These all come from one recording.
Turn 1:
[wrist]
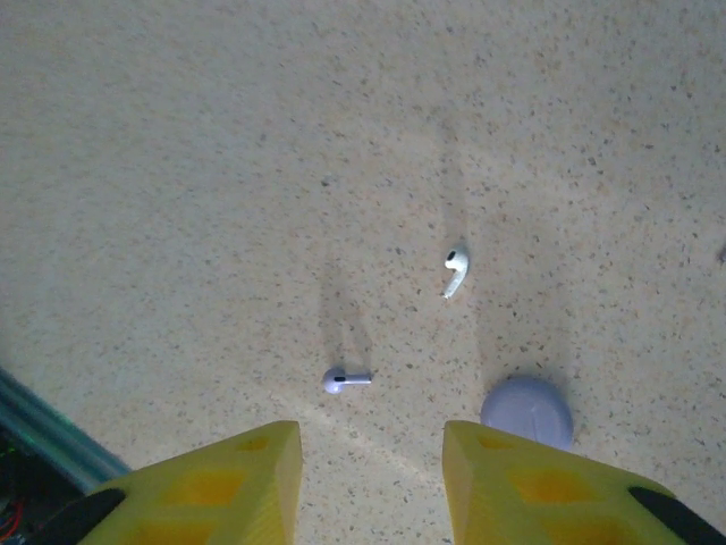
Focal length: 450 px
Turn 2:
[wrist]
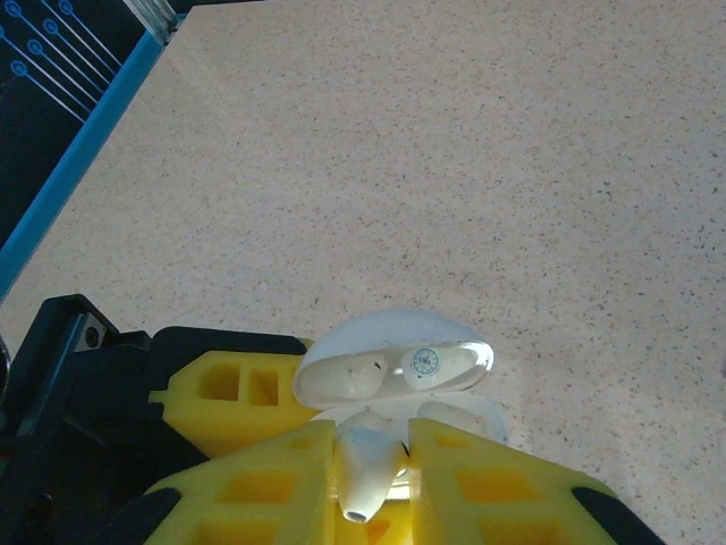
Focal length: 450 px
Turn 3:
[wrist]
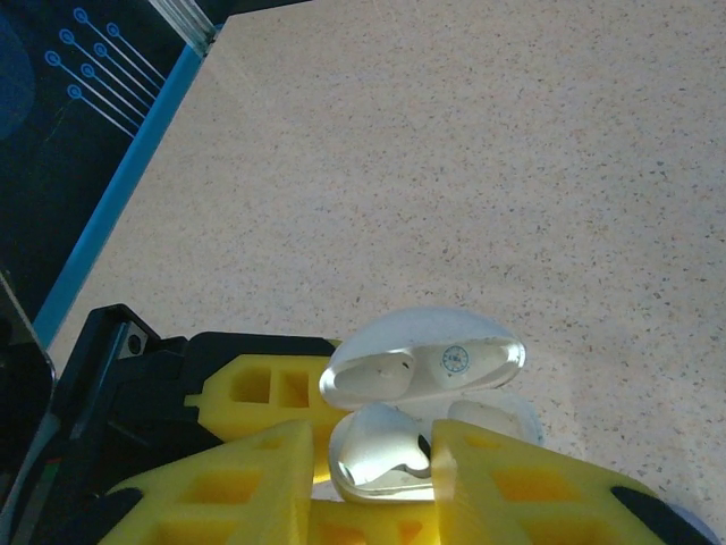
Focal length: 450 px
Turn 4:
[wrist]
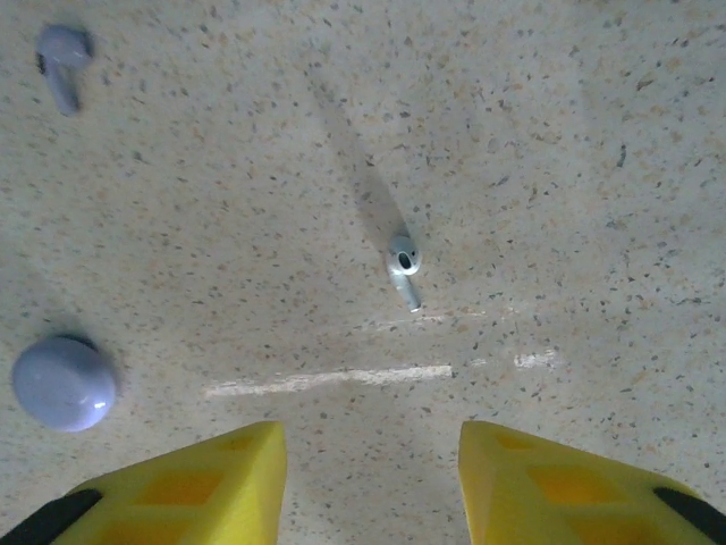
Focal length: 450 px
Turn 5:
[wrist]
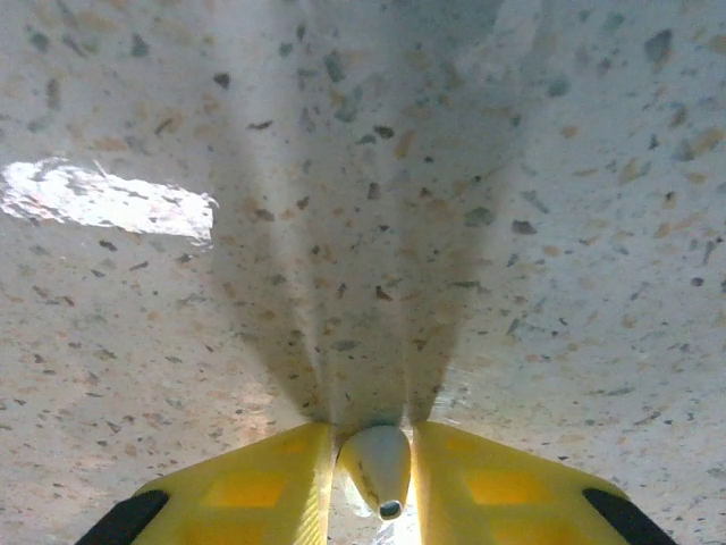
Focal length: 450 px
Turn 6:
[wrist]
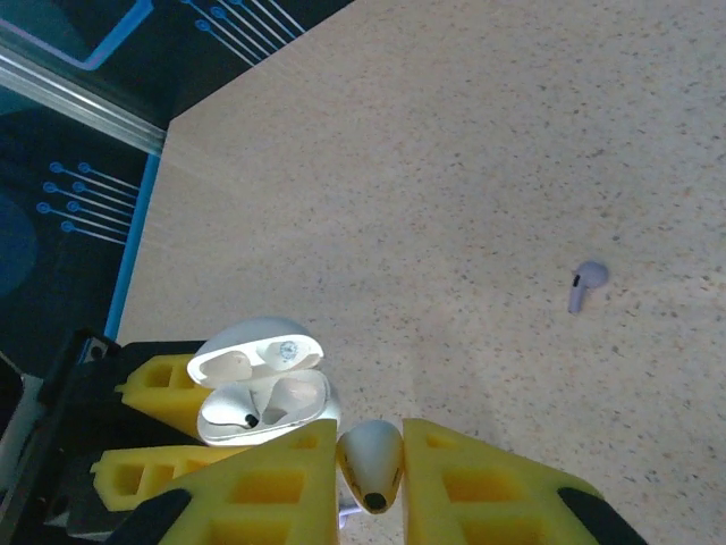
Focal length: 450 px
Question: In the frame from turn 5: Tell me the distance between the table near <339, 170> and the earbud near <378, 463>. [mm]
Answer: 55 mm

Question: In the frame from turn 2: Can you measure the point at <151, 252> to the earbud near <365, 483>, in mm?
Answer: 460 mm

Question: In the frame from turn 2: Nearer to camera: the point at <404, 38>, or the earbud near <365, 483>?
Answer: the earbud near <365, 483>

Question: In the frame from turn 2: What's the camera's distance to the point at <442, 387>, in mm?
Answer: 109 mm

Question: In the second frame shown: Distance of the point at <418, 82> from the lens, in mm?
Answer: 463 mm

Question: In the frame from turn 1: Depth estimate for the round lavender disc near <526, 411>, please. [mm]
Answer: 244 mm

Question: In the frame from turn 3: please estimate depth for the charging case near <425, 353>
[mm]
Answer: 98 mm

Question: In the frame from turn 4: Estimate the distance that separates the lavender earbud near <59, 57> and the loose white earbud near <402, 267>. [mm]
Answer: 153 mm

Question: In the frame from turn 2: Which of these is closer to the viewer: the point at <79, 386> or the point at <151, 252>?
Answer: the point at <79, 386>

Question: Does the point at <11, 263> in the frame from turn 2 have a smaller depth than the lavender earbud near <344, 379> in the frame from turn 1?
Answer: no

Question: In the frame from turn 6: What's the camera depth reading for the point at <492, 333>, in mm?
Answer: 304 mm

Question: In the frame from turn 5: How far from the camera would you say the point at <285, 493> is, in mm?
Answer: 63 mm

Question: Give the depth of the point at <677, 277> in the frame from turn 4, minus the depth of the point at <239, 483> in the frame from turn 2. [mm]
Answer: 100 mm

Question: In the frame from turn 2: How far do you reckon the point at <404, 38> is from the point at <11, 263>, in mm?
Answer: 567 mm

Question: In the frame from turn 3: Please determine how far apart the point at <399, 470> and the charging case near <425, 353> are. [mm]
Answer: 25 mm

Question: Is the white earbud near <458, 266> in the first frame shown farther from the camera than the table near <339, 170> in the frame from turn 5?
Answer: yes

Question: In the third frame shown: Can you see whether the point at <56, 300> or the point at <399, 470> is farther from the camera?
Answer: the point at <56, 300>

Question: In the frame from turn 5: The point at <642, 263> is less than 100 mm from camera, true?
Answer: yes

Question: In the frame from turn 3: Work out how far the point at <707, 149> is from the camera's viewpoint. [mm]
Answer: 320 mm

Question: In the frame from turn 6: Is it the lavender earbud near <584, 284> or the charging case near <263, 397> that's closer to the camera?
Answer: the charging case

